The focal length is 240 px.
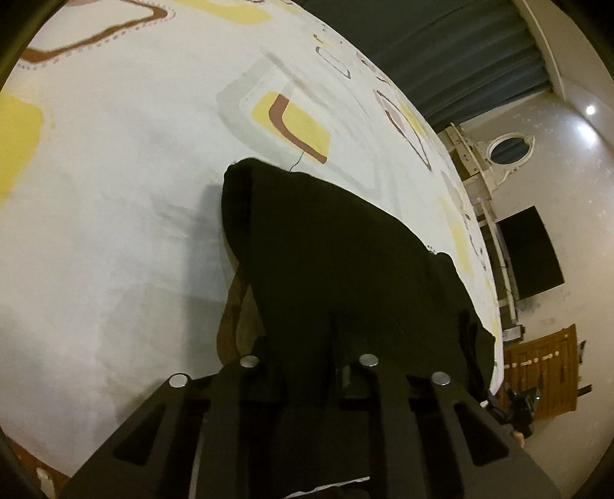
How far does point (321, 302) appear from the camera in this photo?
11.3 cm

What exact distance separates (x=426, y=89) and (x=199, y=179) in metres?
3.237

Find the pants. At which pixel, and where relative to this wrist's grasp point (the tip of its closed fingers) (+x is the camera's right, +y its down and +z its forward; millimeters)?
(345, 250), offset (22, -38, 7)

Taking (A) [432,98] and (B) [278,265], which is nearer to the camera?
(B) [278,265]

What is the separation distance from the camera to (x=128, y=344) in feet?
0.218

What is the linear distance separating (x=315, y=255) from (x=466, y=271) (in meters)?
0.499

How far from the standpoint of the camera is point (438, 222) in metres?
0.400

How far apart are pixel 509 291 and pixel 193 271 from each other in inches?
83.66

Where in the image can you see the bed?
(115, 192)

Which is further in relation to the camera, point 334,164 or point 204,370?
point 334,164

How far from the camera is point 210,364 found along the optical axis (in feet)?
0.285

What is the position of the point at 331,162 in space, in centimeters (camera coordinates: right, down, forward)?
(2.1, -8.9, 21.1)

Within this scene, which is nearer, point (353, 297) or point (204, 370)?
point (204, 370)

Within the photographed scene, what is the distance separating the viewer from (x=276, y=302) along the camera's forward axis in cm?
10.0

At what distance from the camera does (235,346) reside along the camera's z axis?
98 mm

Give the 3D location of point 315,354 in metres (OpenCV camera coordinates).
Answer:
(0.003, 0.041, 0.094)

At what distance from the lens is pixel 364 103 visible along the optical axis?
38.0 centimetres

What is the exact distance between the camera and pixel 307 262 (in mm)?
118

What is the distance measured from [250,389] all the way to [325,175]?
17.4 cm
